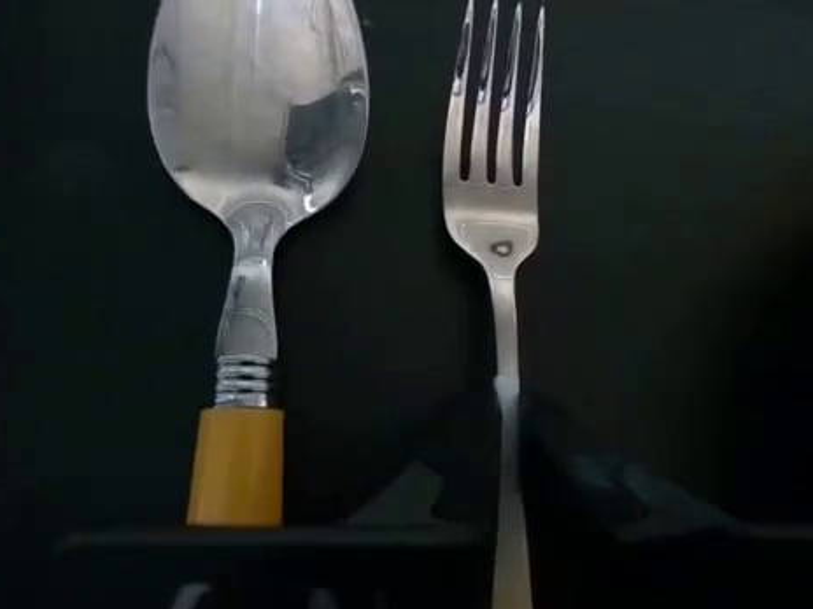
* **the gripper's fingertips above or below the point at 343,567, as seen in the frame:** above
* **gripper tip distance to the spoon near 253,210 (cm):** 6
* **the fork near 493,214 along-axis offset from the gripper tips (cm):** 3
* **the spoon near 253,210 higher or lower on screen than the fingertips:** higher
